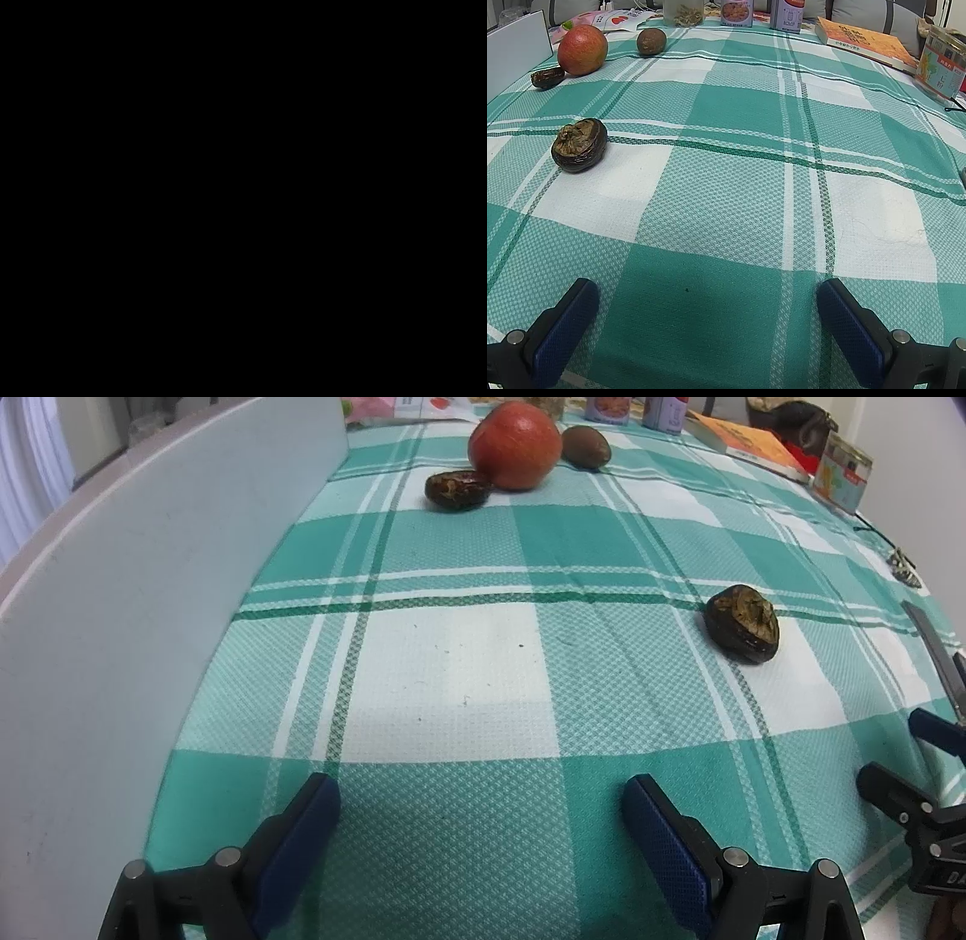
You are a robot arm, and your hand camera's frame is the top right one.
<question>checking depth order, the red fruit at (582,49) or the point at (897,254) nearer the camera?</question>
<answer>The point at (897,254)</answer>
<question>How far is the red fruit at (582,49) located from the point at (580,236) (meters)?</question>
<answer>0.235 m</answer>
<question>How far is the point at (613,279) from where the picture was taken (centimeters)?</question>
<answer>10.7 cm</answer>
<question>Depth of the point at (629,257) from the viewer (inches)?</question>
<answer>4.6 in</answer>
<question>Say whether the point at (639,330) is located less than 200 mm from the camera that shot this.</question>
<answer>Yes</answer>
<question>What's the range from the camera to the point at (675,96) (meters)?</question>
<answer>0.218 m</answer>
